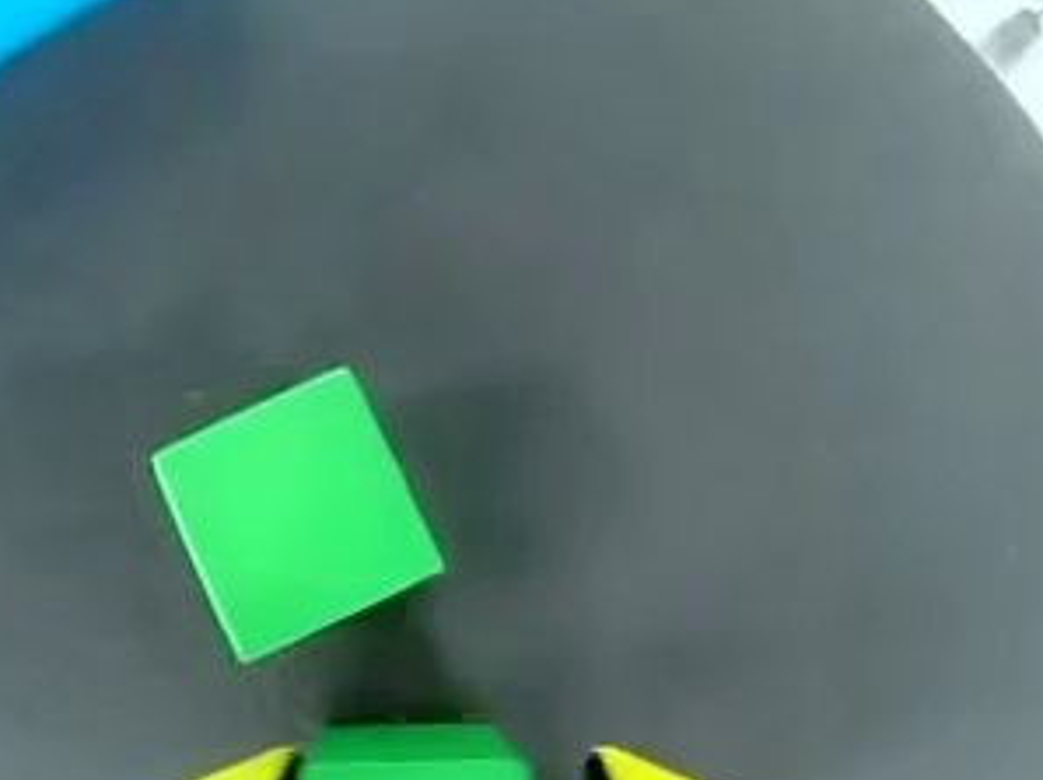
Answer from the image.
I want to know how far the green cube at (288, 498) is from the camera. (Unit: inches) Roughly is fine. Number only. 3
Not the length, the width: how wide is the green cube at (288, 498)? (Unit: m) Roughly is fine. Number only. 0.03
